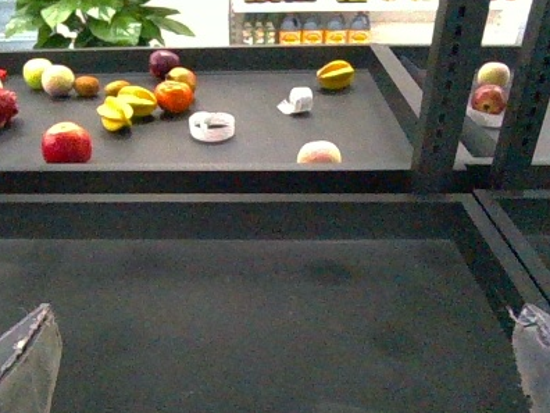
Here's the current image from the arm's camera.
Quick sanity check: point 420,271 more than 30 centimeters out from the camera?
yes

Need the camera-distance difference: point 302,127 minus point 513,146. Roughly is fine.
35 centimeters

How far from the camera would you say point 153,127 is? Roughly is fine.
120 centimeters

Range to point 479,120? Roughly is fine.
126 centimeters

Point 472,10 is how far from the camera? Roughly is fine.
72 centimeters

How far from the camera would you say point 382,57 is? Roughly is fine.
147 centimeters

